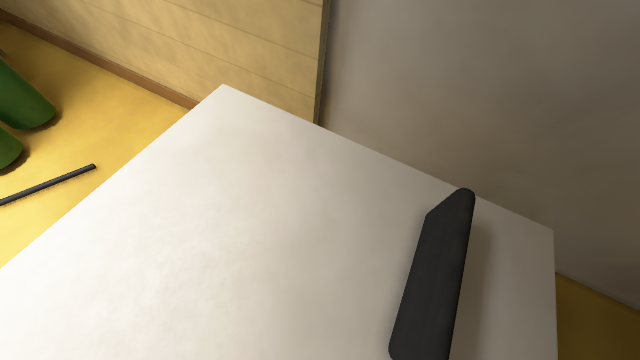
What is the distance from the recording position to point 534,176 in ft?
3.353

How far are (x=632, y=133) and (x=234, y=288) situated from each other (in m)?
1.303

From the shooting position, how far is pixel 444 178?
127.6 cm

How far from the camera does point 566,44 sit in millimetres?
668

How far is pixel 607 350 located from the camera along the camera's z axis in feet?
4.066

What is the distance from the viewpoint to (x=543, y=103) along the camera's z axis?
2.630 ft

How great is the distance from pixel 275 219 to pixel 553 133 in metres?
1.045

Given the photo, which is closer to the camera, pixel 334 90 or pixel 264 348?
pixel 264 348

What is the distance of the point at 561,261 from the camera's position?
1.345 metres

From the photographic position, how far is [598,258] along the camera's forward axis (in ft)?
3.947

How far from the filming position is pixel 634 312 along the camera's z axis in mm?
1350

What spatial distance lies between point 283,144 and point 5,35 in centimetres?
325.1

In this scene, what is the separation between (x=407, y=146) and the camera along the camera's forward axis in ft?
4.022

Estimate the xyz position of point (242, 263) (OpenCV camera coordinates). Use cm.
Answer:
(-20.4, 22.0, 61.4)

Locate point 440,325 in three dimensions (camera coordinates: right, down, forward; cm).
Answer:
(21.8, 26.3, 42.2)

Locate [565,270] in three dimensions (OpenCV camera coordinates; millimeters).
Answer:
(1461, 538, 1387)

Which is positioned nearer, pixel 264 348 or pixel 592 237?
pixel 264 348

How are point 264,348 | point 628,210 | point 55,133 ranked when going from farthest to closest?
point 55,133
point 628,210
point 264,348

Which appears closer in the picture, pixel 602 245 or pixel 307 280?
pixel 307 280

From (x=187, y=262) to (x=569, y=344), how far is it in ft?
6.247

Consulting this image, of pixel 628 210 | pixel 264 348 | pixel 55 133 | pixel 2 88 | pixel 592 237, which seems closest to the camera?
pixel 264 348

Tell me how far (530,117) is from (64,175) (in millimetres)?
2435

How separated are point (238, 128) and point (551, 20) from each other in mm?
991
